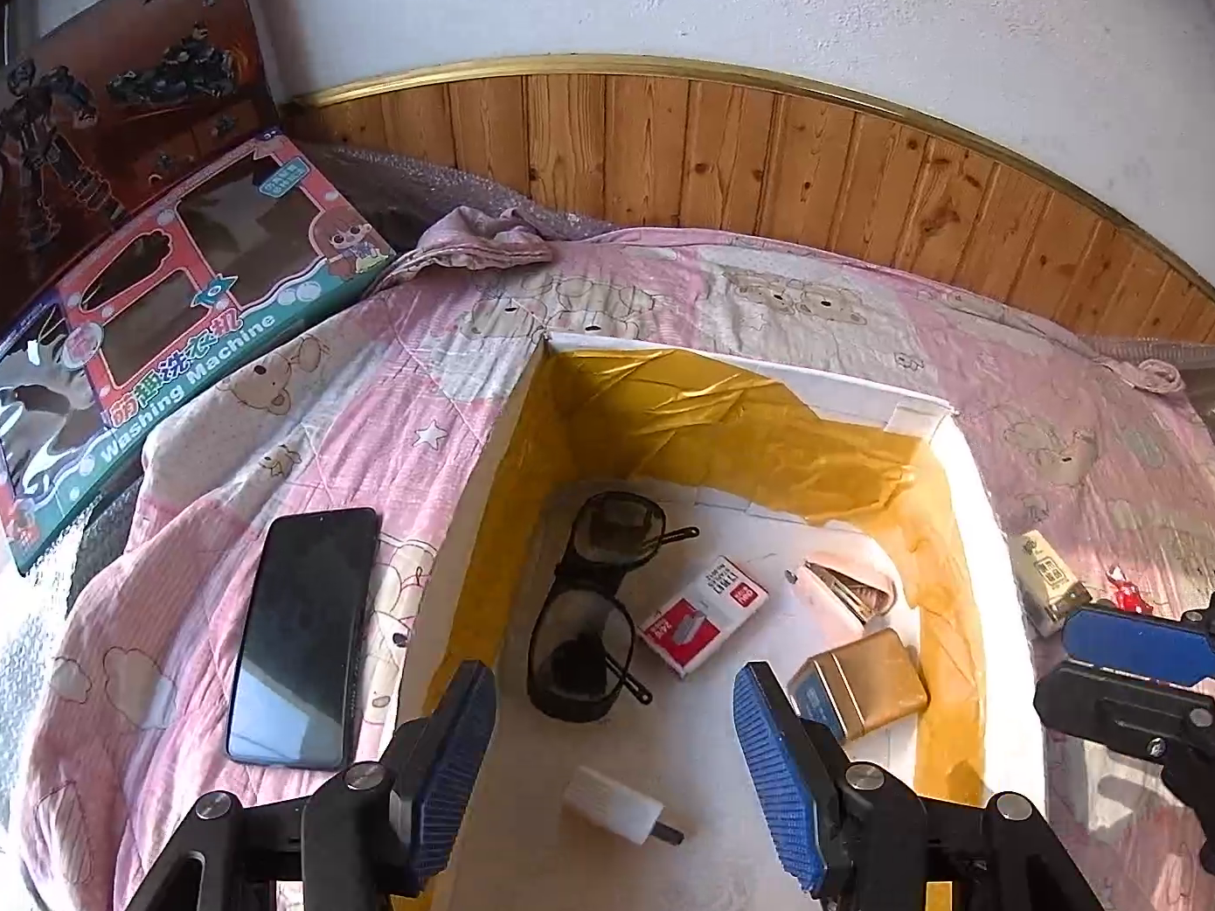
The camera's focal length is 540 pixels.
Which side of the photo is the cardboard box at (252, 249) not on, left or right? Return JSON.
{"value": "right"}
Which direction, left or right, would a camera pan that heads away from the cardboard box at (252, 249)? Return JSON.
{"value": "right"}
